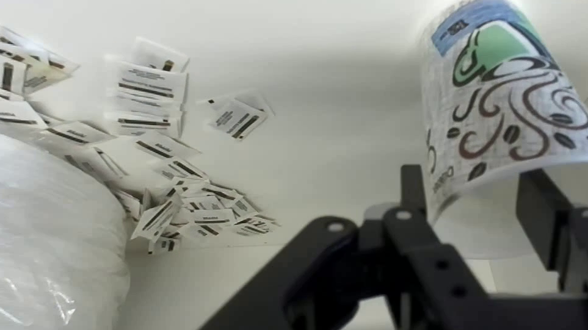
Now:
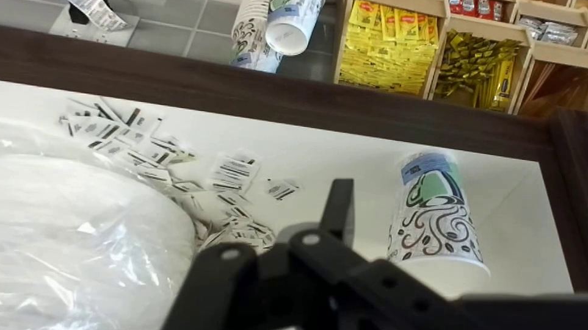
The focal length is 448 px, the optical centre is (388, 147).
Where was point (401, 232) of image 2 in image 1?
[454, 132]
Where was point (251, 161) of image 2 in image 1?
[167, 65]
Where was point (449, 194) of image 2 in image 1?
[532, 54]
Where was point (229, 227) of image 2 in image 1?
[177, 196]
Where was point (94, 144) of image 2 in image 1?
out of view
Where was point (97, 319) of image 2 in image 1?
out of view
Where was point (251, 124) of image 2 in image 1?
out of view
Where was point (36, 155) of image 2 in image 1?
out of view
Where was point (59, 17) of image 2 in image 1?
out of view
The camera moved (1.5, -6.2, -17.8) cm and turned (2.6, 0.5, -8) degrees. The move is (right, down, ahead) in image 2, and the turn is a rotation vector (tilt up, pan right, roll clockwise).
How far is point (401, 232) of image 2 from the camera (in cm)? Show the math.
Same point in image 1: (454, 132)
Lens distortion: small
Without the rotation = (454, 132) rotated by (-2.6, -0.5, 8) degrees = (450, 161)
Disparity in y = 161 - 232 = -71 px
Pixels from centre = 161 - 147 = 14 px
Depth = (focal length * move down - pixels from centre * move ahead) / disparity = (448 * (-6.2) - 14 * (-17.8)) / (-71) = (-2777.6 - (-249.2)) / (-71) = -2528.4 / (-71) = 35.6 cm
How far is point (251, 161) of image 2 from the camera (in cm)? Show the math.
Same point in image 1: (167, 65)
Lens distortion: small
Without the rotation = (167, 65) rotated by (-2.6, -0.5, 8) degrees = (176, 55)
Disparity in y = 55 - 161 = -106 px
Pixels from centre = 55 - 147 = -92 px
Depth = (focal length * move down - pixels from centre * move ahead) / disparity = (448 * (-6.2) - (-92) * (-17.8)) / (-106) = (-2777.6 - 1637.6) / (-106) = -4415.2 / (-106) = 41.7 cm
